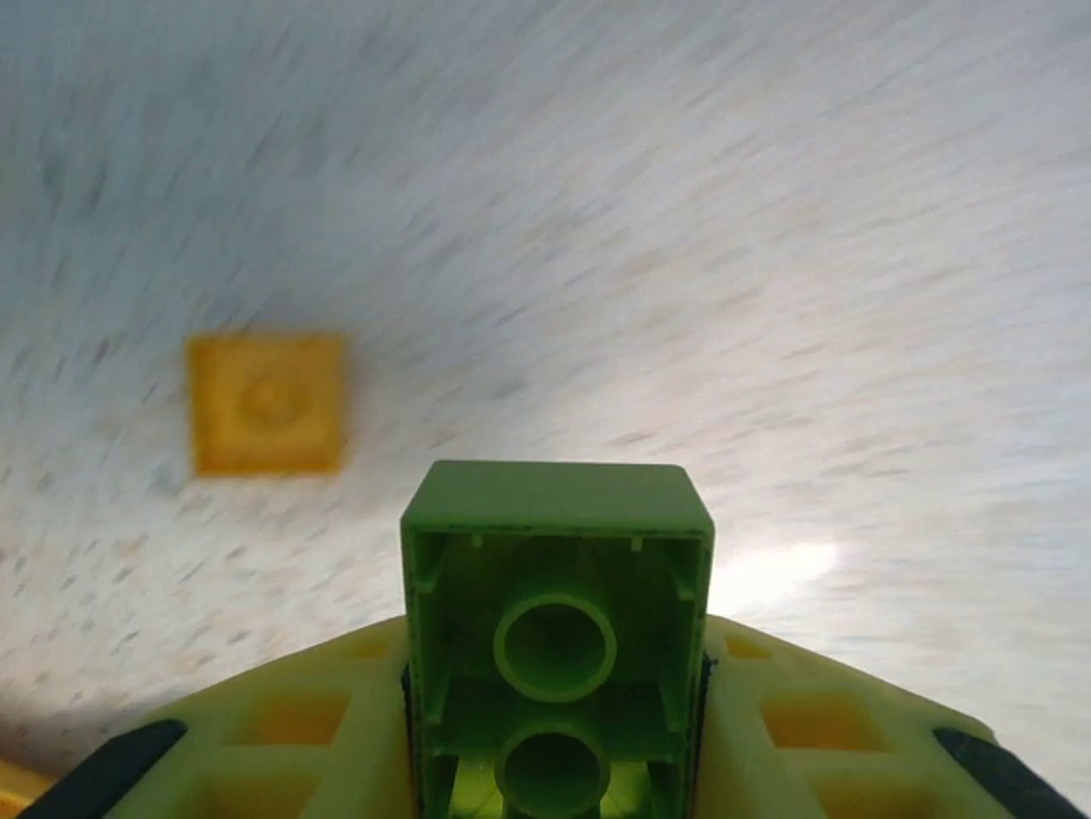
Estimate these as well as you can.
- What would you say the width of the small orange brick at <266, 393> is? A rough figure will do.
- 3 cm
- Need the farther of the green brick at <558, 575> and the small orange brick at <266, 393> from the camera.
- the small orange brick
